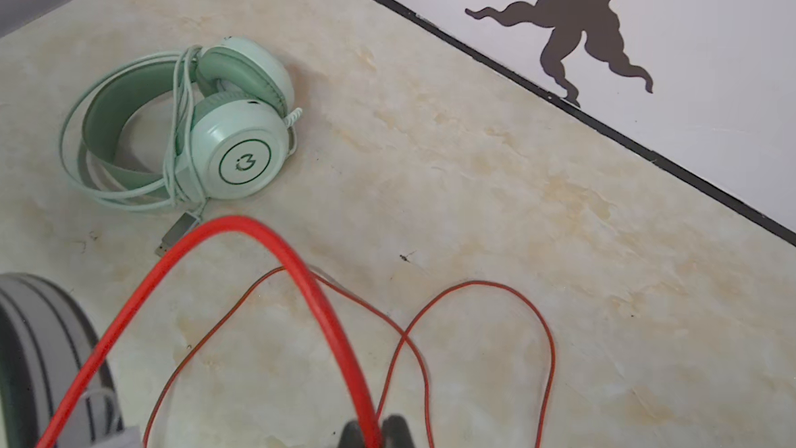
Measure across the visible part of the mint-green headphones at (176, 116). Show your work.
Actual size ≈ 17.1 cm
Edges: (160, 52), (199, 208)
Size in the image = √((199 - 160)² + (208 - 52)²) = 161 px
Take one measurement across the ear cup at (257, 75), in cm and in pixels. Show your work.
Actual size ≈ 9.3 cm
Edges: (197, 61), (291, 84)
Size in the image = √((291 - 197)² + (84 - 61)²) = 97 px
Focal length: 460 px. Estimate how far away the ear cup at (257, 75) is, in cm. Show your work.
Distance from the camera = focal length · actual size / size in the image = 460 · 9.3 / 97 = 44.1 cm
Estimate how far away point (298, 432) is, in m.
0.363
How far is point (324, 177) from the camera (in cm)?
49.2
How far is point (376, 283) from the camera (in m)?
0.435
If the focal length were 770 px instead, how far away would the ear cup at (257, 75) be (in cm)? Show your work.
Distance from the camera = focal length · actual size / size in the image = 770 · 9.3 / 97 = 73.8 cm
